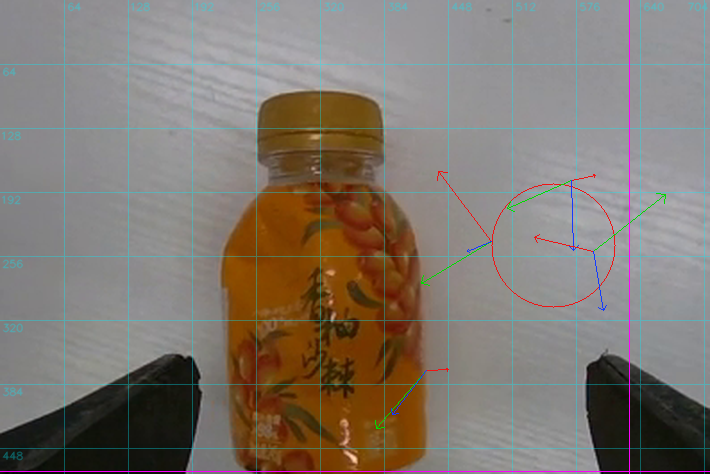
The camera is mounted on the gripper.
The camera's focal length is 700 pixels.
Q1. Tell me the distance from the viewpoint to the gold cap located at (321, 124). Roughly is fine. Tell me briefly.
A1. Looks like 0.21 metres.

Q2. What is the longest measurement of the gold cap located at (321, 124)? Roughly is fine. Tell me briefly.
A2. 0.04 metres or so.

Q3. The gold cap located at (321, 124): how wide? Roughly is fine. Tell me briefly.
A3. 0.02 metres wide.

